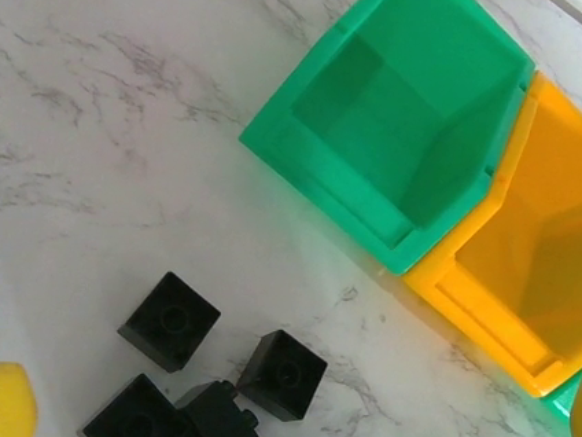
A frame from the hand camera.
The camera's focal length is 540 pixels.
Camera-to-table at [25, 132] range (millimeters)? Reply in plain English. The camera is 260 mm from the table at [25, 132].
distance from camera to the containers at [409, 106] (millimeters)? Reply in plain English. It's 405 mm away.
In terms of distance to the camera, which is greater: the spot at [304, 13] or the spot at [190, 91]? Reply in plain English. That would be the spot at [304, 13].
